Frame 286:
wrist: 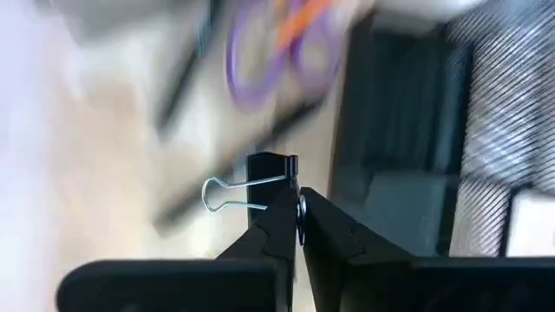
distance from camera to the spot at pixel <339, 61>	204 millimetres
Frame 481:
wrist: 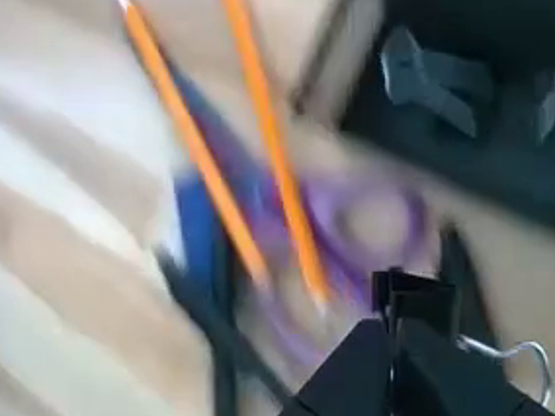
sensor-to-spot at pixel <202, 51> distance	296 millimetres
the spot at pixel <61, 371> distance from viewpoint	324 millimetres
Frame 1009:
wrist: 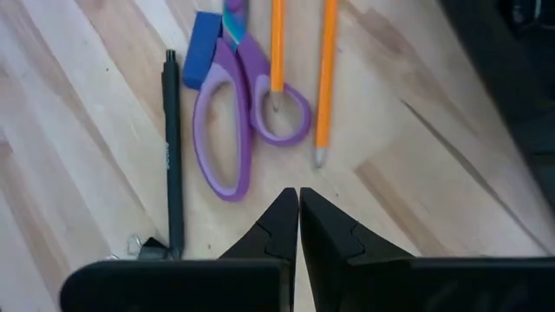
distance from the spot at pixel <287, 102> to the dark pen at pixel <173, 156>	85 millimetres
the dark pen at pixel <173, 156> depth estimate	190 millimetres
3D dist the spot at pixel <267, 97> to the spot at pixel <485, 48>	116 millimetres
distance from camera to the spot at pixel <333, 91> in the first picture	206 millimetres
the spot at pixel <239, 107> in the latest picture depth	175 millimetres
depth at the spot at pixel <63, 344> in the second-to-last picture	325 millimetres
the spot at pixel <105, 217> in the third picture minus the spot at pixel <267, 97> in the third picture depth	41 millimetres
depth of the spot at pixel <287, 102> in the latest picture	171 millimetres
